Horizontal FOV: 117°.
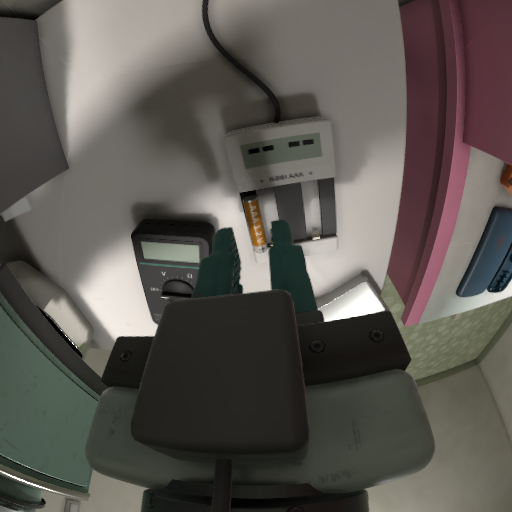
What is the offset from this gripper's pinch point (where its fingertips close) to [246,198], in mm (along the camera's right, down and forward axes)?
(-6, -31, 10)

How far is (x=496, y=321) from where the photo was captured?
5.261 feet

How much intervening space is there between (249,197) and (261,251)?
0.138ft

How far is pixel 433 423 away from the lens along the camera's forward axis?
1.66 metres

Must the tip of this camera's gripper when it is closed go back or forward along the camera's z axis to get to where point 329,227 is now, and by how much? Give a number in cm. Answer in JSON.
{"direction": "forward", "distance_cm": 3.0}

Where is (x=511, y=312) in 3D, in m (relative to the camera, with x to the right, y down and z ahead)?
(2.541, 0.562, 1.527)

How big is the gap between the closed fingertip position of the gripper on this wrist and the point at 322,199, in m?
0.06

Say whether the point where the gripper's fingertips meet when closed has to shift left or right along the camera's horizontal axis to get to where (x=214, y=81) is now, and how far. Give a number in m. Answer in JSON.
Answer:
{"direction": "left", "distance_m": 0.027}

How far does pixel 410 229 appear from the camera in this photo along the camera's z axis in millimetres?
334

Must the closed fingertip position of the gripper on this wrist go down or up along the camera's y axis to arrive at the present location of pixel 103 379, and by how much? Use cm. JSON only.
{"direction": "down", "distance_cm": 4.8}

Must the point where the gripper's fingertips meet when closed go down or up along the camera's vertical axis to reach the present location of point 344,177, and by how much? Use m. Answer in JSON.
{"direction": "up", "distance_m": 0.052}

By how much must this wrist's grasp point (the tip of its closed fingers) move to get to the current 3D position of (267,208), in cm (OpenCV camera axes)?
(0.9, -2.7, 2.5)

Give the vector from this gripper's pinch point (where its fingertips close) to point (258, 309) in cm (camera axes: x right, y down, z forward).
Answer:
(0.1, 2.0, -10.6)

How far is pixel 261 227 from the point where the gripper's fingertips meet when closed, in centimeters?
2.4

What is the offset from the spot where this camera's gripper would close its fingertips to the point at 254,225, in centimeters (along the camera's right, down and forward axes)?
(-0.1, -1.3, 1.7)

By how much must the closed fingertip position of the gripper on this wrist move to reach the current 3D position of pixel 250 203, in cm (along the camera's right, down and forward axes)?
(-0.3, -2.7, 0.8)

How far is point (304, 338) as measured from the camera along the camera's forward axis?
6.9 cm

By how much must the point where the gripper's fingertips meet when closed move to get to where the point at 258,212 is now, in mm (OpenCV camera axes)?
(2, -22, 13)
